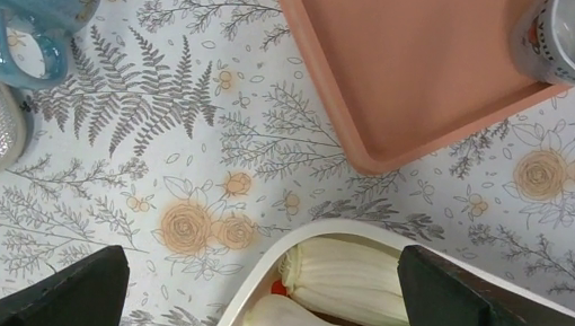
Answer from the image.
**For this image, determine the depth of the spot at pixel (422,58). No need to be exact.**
Roughly 14 in.

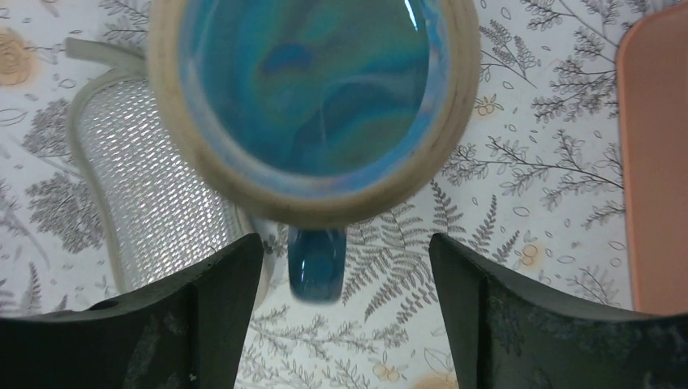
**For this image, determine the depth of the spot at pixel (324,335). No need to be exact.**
Roughly 9 in.

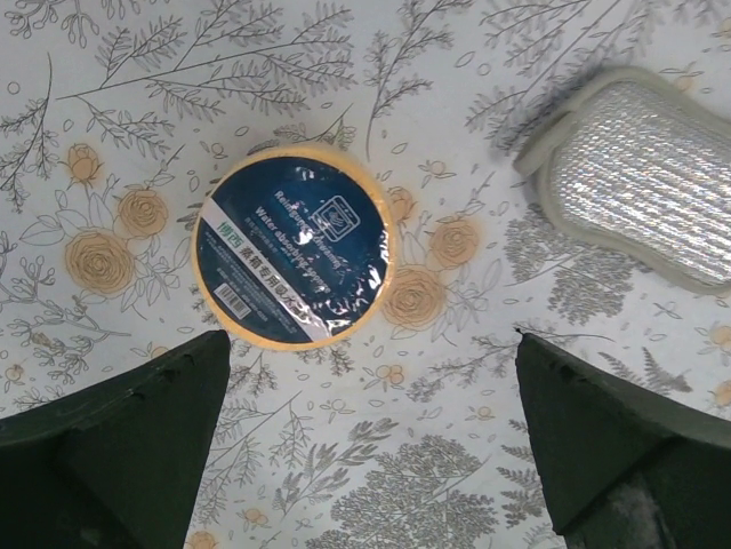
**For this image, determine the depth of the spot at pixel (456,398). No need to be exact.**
Roughly 12 in.

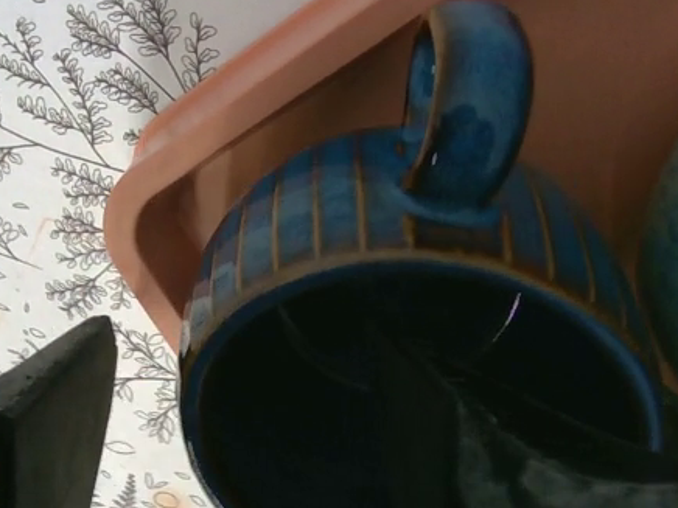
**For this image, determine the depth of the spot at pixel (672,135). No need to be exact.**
Roughly 6 in.

